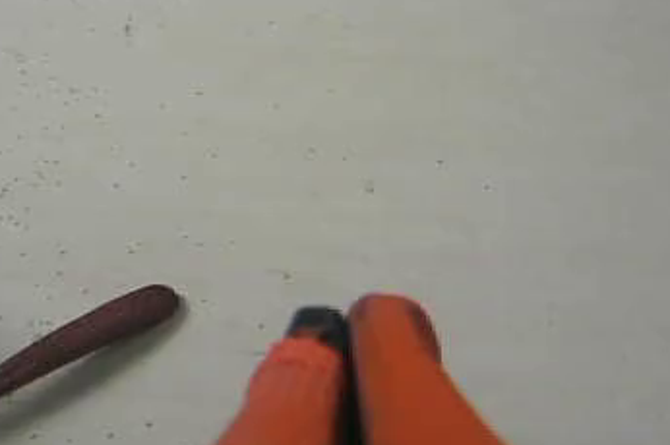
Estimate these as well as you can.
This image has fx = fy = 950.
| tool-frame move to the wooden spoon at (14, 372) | 0.107 meters to the left, 0.114 meters down, 0.169 meters forward |
